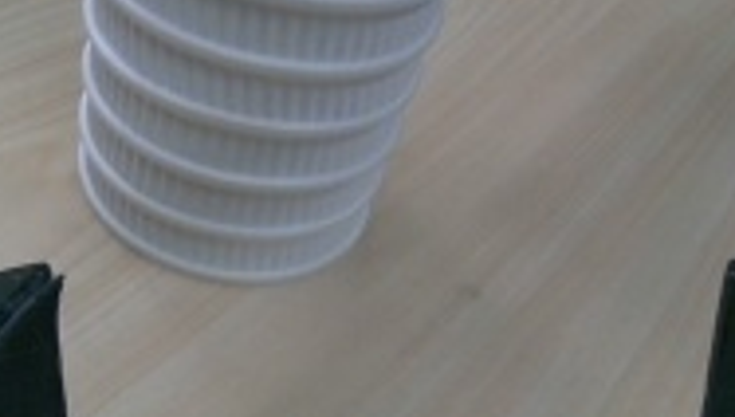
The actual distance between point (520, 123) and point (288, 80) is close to 0.14 m.
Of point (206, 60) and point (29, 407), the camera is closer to point (29, 407).
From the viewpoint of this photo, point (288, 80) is 0.17 m away.
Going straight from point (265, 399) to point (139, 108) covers 0.07 m.
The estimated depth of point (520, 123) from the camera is 0.29 m.
